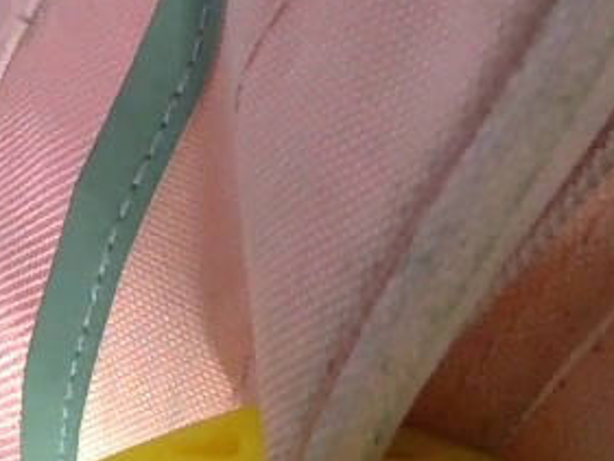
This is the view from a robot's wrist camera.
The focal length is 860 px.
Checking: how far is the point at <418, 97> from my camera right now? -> 2.6 inches
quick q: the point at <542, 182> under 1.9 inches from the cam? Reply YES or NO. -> NO
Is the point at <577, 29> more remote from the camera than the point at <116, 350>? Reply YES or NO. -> NO
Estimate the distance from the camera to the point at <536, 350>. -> 3.1 inches
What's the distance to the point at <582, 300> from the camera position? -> 3.0 inches
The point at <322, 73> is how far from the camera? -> 2.9 inches
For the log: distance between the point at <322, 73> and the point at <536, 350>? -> 1.2 inches
